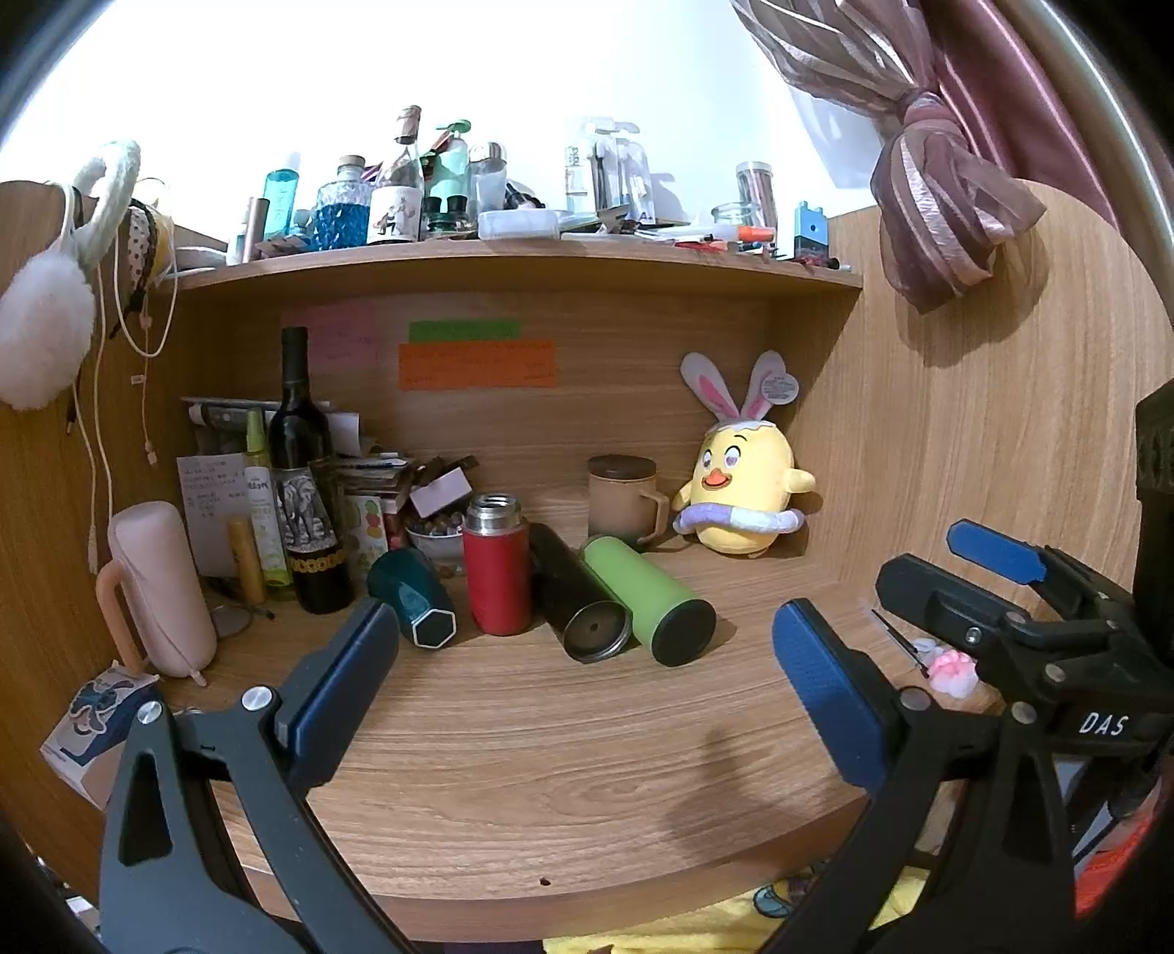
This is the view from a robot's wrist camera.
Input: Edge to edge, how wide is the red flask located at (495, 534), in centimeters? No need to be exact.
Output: 6 cm.
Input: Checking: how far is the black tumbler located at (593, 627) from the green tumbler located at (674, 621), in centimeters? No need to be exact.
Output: 7 cm.
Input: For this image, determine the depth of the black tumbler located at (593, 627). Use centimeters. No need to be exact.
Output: 37 cm.
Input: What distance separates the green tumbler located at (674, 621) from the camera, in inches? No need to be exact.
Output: 14 in.
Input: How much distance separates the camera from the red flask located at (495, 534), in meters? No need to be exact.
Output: 0.38 m.
